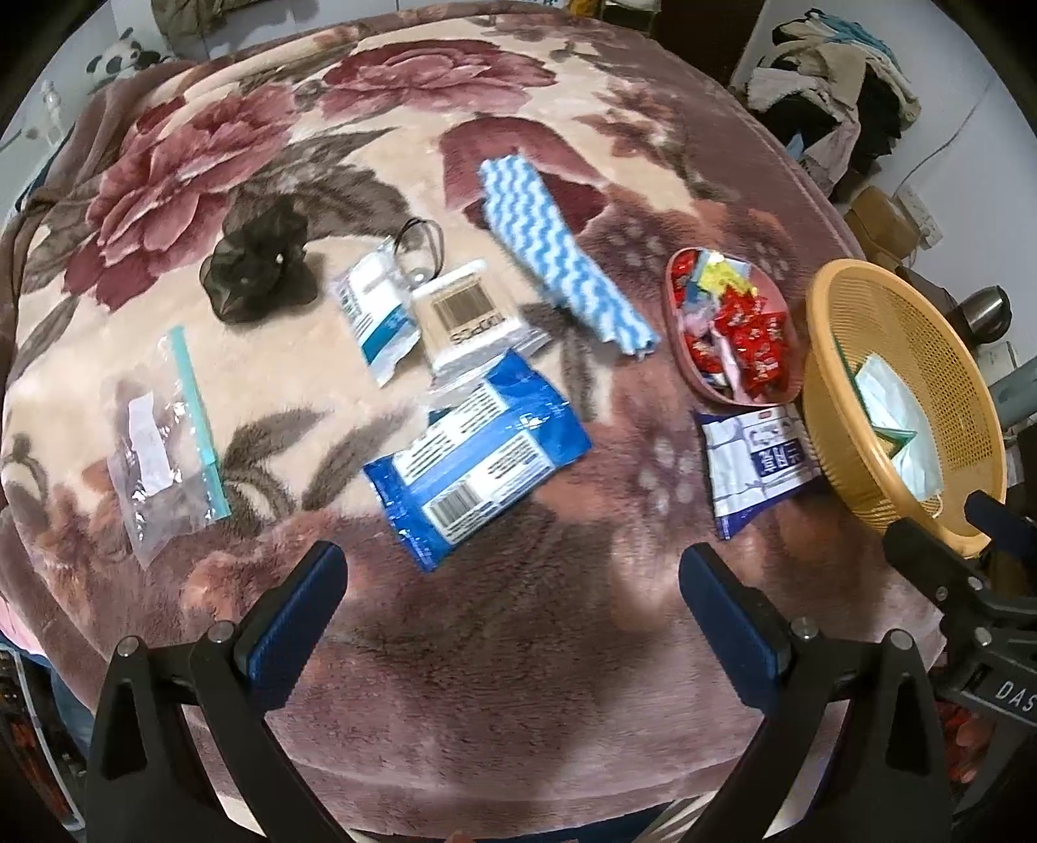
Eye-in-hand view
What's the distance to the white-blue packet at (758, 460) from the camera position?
It's about 253 mm away.
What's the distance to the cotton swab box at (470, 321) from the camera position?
It's about 258 mm away.
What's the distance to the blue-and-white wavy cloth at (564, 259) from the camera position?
It's about 261 mm away.
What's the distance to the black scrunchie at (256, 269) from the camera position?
It's about 226 mm away.
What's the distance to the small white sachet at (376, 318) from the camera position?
It's about 246 mm away.
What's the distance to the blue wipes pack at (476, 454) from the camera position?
It's about 220 mm away.
